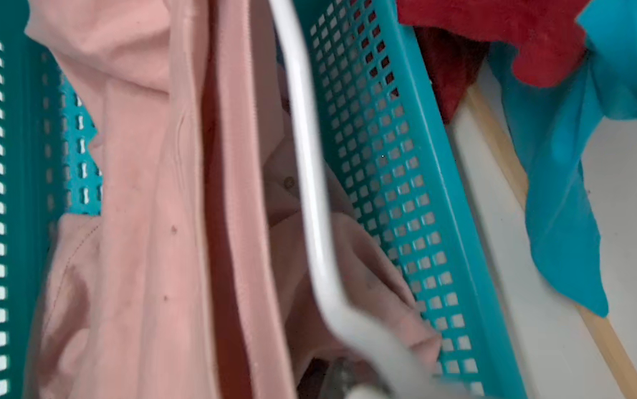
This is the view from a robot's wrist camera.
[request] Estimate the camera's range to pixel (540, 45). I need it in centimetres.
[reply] About 20.4 cm
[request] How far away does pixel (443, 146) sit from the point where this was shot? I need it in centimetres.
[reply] About 27.6 cm
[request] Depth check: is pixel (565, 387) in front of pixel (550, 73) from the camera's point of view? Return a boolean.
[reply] False
